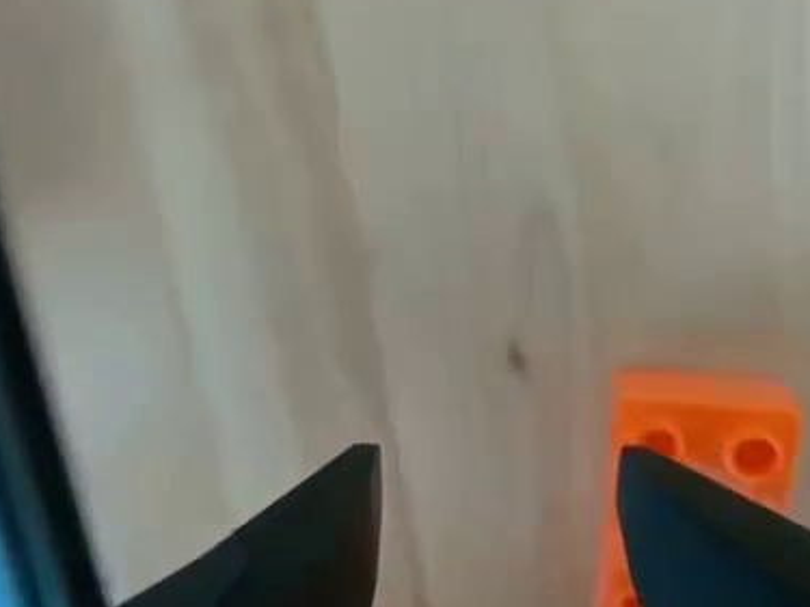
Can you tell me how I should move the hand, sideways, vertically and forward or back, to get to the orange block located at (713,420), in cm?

4.0 cm to the right, 0.0 cm up and 1.8 cm forward, relative to the hand.

